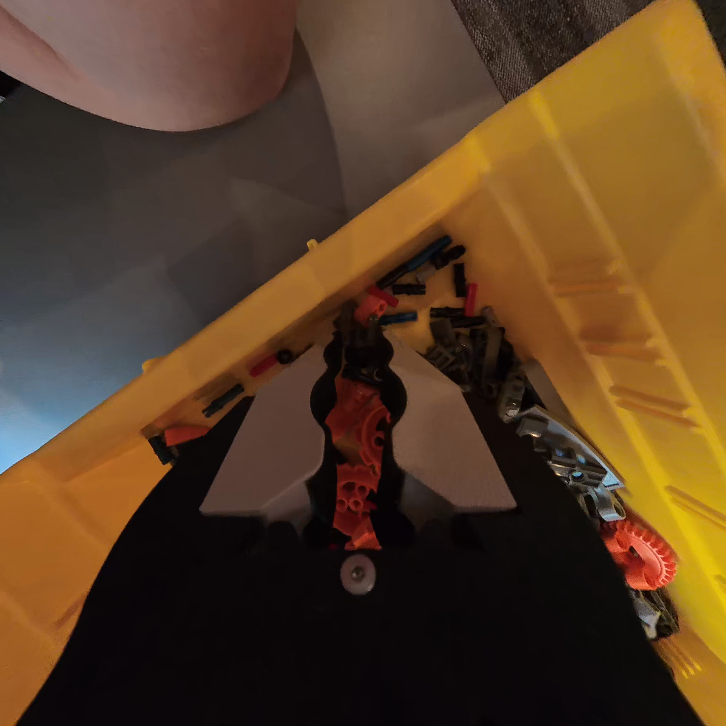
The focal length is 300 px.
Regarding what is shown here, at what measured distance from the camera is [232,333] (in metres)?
0.107

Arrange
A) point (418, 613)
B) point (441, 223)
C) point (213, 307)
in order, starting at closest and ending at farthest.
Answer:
1. point (418, 613)
2. point (441, 223)
3. point (213, 307)

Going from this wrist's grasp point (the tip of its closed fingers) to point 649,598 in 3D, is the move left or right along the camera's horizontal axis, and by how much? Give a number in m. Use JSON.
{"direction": "right", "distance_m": 0.155}

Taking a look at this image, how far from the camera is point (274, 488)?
0.223 feet

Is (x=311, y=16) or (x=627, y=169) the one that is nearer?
(x=627, y=169)

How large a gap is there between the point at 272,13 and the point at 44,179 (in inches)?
5.35

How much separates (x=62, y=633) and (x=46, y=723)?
90mm

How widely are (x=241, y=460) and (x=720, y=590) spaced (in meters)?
0.192

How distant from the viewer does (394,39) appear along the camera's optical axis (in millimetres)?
133

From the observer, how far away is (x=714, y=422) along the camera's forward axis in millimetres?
81

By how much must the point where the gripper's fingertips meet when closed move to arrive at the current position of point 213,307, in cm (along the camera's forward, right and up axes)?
(0.1, -7.4, 1.5)

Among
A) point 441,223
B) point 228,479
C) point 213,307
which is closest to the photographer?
point 228,479

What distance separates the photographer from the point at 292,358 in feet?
0.509

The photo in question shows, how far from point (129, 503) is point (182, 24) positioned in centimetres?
16.8

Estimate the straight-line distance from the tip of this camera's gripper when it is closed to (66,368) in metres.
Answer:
0.155

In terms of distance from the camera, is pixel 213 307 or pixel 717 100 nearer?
pixel 717 100

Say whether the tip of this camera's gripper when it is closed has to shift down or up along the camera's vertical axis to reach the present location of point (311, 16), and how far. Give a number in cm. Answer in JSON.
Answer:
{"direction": "up", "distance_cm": 13.7}

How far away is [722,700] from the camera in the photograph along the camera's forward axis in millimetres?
149

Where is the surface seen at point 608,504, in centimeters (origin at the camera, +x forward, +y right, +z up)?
(13.7, 11.1, -6.4)

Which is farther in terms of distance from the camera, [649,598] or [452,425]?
[649,598]

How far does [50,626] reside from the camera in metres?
0.097

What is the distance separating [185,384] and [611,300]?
140 mm

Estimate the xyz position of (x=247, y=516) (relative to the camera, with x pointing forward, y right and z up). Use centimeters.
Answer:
(6.3, -2.4, -3.2)

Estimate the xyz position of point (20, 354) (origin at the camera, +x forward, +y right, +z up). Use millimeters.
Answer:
(159, -178, 4)

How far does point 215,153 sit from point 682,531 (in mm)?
255

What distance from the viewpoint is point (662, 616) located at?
6.45 inches

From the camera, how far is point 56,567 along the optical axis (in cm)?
10.4
